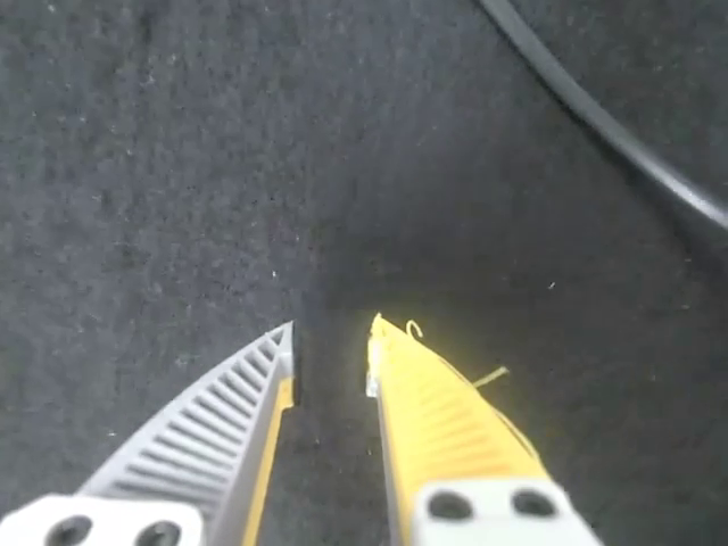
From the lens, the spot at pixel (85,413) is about 145mm away.
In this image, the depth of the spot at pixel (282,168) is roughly 127mm.
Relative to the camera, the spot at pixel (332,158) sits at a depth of 127mm.
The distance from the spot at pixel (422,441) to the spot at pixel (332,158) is 71mm.
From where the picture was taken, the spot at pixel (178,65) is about 120mm away.
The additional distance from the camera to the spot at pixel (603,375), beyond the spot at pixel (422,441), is 59mm.
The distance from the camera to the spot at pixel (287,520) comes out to 156mm.
